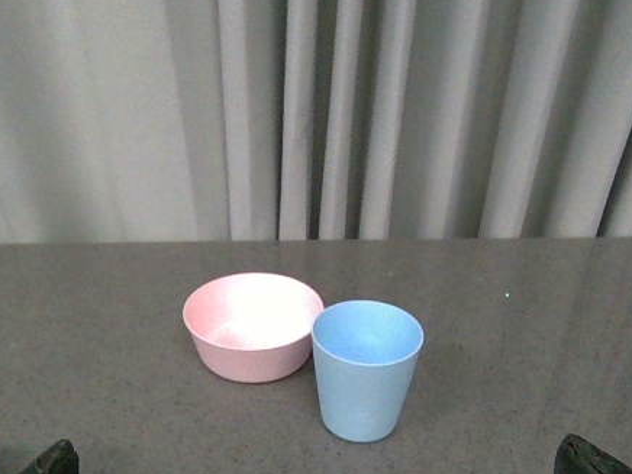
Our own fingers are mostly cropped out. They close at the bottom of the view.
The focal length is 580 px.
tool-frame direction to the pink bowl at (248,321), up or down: down
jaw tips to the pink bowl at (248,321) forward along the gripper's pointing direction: 40 centimeters
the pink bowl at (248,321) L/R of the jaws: left
